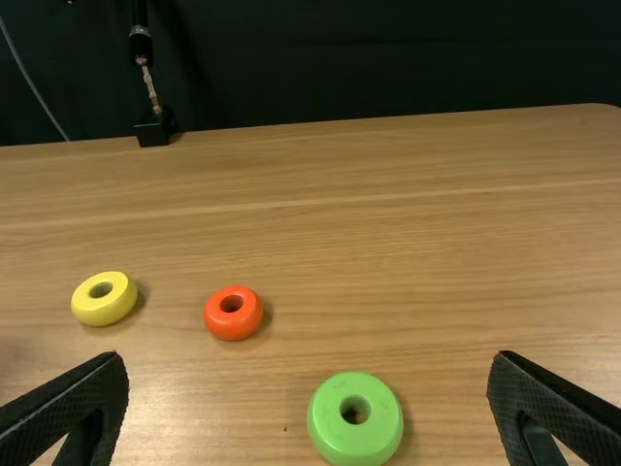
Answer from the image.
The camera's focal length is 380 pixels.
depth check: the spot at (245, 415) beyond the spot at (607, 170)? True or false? False
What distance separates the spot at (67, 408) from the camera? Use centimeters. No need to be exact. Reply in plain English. Approximately 7 centimeters.
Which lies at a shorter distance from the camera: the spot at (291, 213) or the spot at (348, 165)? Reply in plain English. The spot at (291, 213), I think.
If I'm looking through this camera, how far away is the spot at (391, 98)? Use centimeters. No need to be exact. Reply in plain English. Somewhere near 66 centimeters.
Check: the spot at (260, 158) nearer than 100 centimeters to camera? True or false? True
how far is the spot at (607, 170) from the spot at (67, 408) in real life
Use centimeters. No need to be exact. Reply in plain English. About 54 centimeters.
